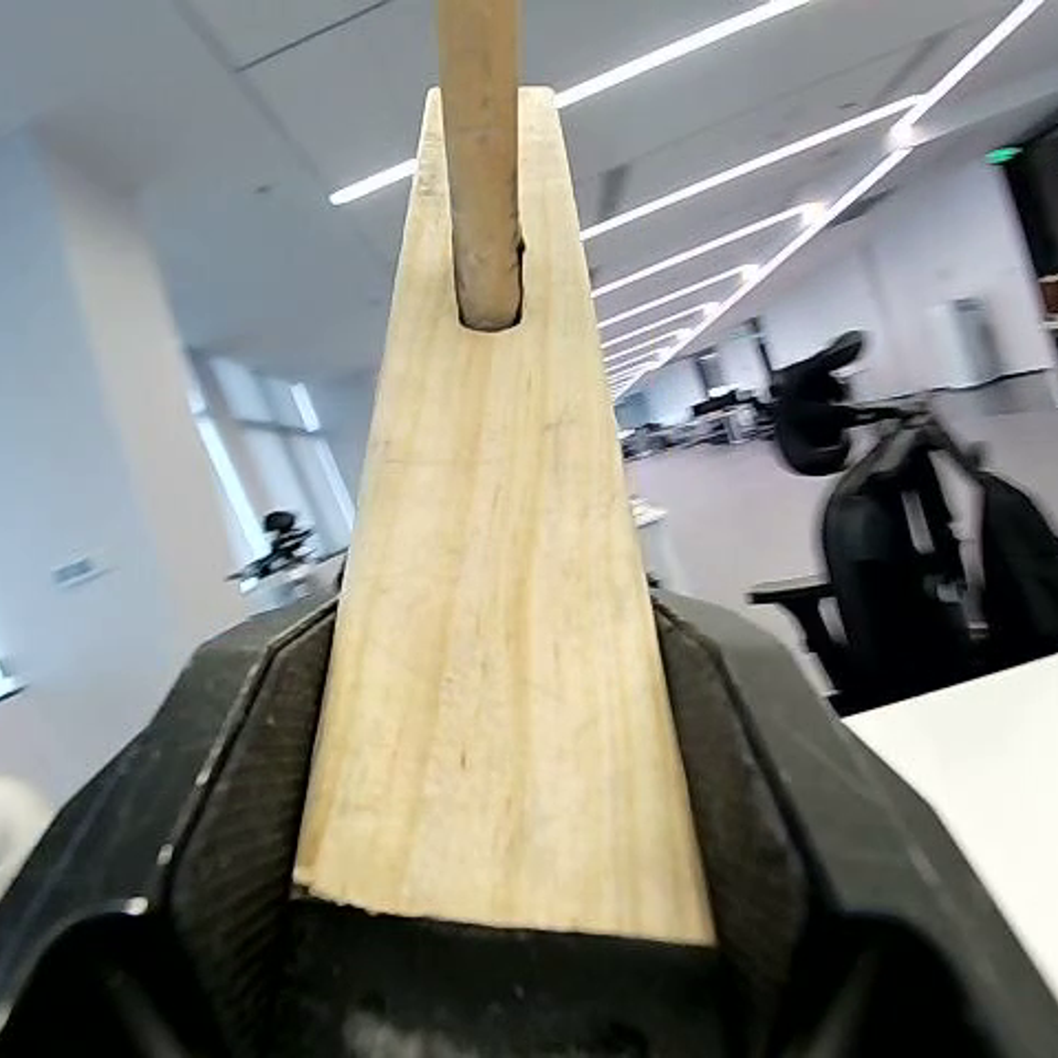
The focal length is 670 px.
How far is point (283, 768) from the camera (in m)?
0.067
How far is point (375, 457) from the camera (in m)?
0.099
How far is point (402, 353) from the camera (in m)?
0.110
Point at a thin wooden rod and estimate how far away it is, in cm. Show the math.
Pixel: (477, 157)
Edge pixels: (448, 166), (516, 166)
Size in pixels = 516 - 448 = 68 px
True size ≈ 1.0 cm
Depth = focal length * true size / size in pixels = 670 * 1.0 / 68 = 9.9 cm
